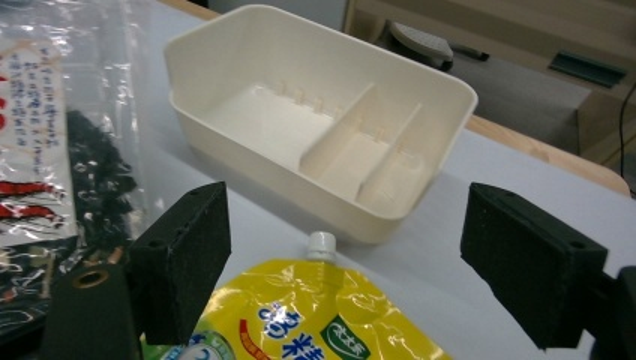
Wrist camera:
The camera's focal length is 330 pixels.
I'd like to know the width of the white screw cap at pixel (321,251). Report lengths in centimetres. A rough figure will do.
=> 2 centimetres or so.
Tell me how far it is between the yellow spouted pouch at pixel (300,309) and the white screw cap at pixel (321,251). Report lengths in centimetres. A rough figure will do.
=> My estimate is 4 centimetres.
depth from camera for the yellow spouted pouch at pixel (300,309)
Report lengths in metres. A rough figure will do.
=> Roughly 0.21 metres from the viewpoint.
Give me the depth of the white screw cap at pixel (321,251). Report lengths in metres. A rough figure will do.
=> Maybe 0.23 metres.
